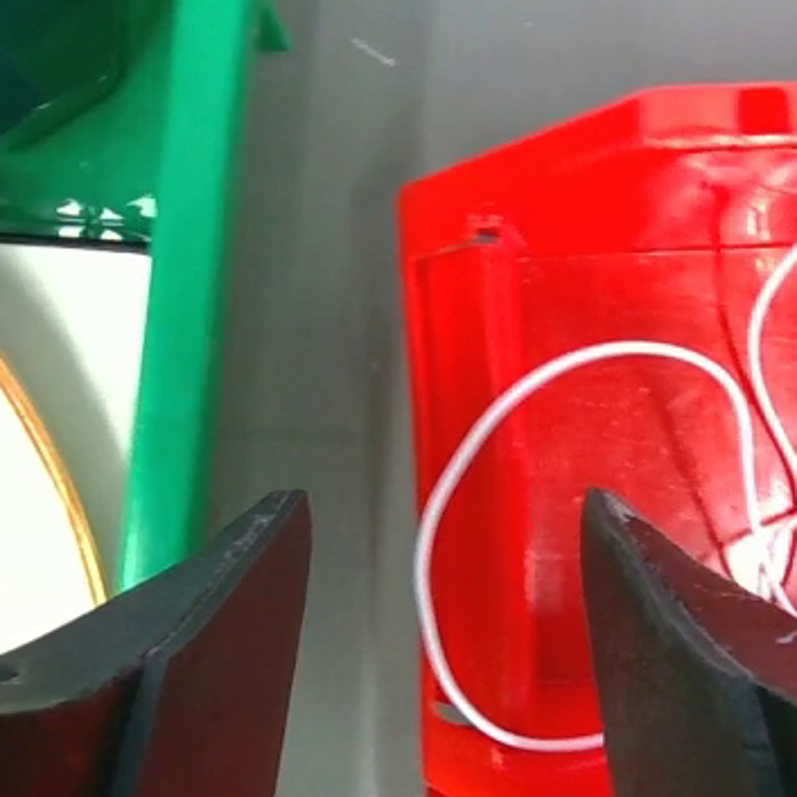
Q1. Euclidean distance, fingertips → the green tray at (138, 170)? Reply in plain English.
A1. Measured from the fingertips, the green tray is 4.5 inches away.

Q2. In 3D, how far are the fingertips from the red divided bin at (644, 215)? Reply in plain English.
A2. Measured at the fingertips, my distance to the red divided bin is 2.8 inches.

